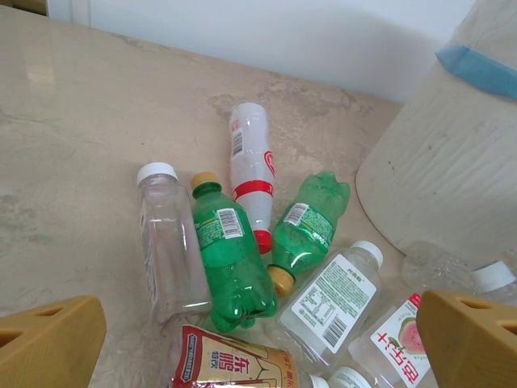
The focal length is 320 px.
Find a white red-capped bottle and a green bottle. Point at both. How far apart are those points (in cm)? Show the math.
White red-capped bottle: pixel (252, 166), depth ≈ 37.0 cm
Green bottle: pixel (239, 280), depth ≈ 26.3 cm
Gap in the image plane ≈ 10.5 cm
Depth gap = 37.0 - 26.3 = 10.7 cm
Total distance = √(gap in the image plane² + depth gap²) = √(10.5² + 10.7²) = 15.0 cm
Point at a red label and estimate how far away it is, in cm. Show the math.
Pixel: (250, 186)
Edge pixels: (233, 191), (272, 187)
Size in the image = √((272 - 233)² + (191 - 187)²) = 39 px
True size ≈ 4.5 cm
Distance = focal length · true size / size in the image = 320 · 4.5 / 39 = 36.9 cm
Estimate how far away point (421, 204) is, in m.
0.382
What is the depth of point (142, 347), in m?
0.256
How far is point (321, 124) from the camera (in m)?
0.573
